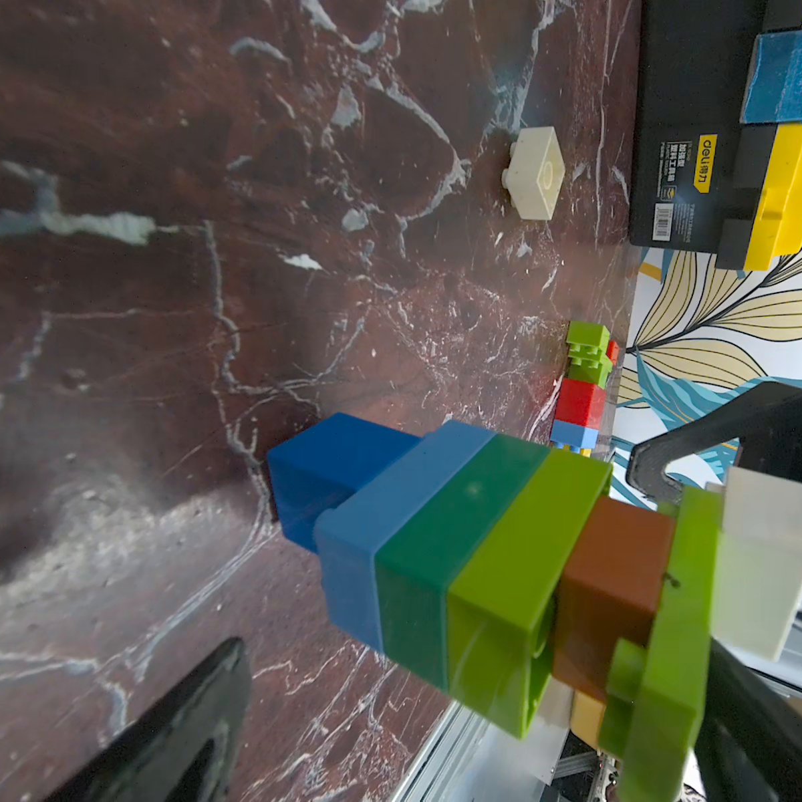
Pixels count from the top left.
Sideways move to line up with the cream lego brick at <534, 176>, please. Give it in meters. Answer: Right by 0.037 m
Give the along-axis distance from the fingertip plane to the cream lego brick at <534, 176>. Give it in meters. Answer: About 0.200 m
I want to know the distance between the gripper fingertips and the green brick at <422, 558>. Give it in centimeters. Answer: About 2.0 cm
